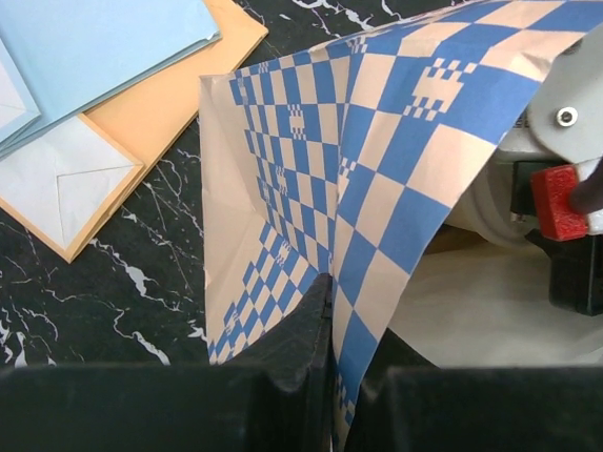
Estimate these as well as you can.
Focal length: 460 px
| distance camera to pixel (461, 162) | 0.08 m |
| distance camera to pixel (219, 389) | 0.03 m |
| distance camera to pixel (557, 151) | 0.12 m |
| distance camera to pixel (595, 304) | 0.16 m |
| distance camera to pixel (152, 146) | 0.41 m |
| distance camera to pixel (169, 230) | 0.41 m |
